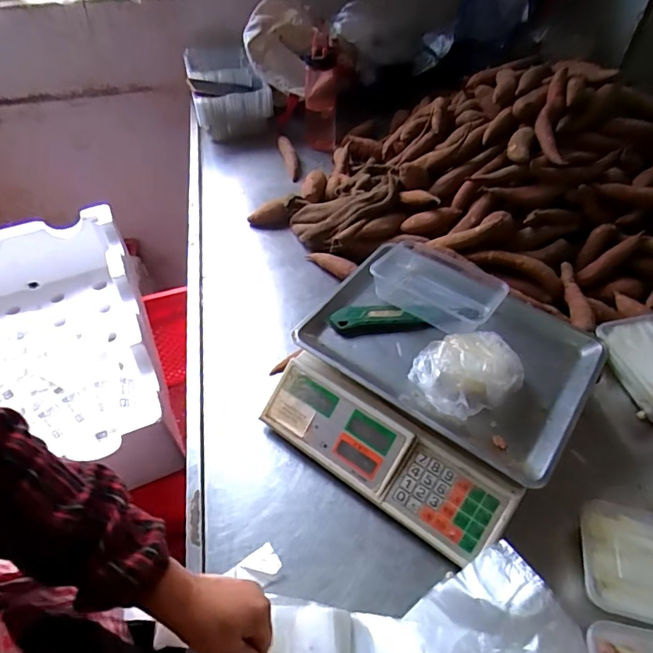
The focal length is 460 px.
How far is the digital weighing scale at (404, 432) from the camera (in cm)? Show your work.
Endpoints: (312, 313), (547, 483)
Physical span ~ 37.1 cm
Span in pixels = sqrt((547 - 312)**2 + (483 - 313)**2) = 290 px
Depth = focal length * physical span / span in pixels = 460 * 37.1 / 290 = 58.8 cm
